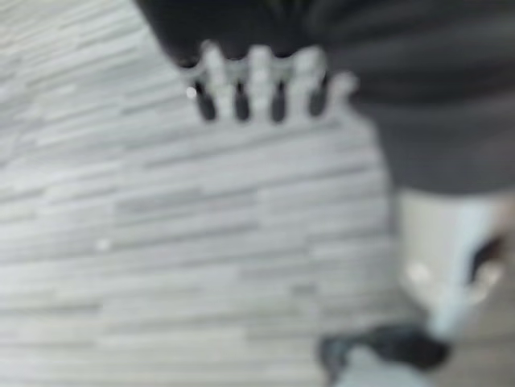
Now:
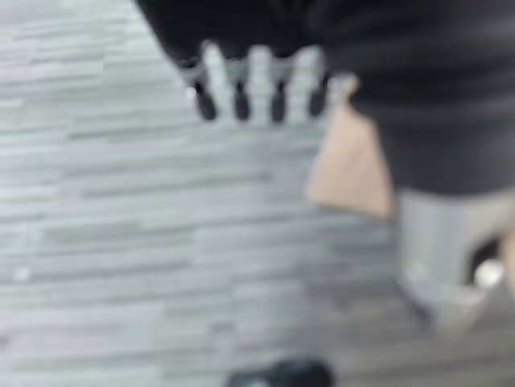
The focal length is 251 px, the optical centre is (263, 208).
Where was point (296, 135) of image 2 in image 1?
hidden
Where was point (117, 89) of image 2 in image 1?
[160, 57]
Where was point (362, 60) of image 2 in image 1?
on the gripper
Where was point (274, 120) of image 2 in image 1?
on the gripper
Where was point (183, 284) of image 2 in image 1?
[256, 246]
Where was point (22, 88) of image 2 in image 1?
[73, 72]
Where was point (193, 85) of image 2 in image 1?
on the gripper
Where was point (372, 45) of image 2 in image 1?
on the gripper
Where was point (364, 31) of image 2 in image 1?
on the gripper
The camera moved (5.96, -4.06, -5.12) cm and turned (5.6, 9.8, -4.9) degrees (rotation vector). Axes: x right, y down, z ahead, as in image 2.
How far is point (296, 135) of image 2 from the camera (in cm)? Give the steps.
In image 1: hidden, so can't triangulate
Depth by eye ≈ 70.3 cm
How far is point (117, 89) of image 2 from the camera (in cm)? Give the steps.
In image 1: (160, 57)
Lens distortion: small
With the camera's turn undone = (160, 57) rotated by (-5.6, -9.8, 4.9) degrees = (126, 68)
Disparity in y = 68 - 89 = -21 px
Pixels from centre = 68 - 208 = -140 px
Depth = (focal length · move down - pixels from centre · move ahead) / disparity = (251 · (-4.06) - (-140) · (-5.12)) / (-21) = (-1019.06 - 716.8) / (-21) = -1735.86 / (-21) = 82.7 cm
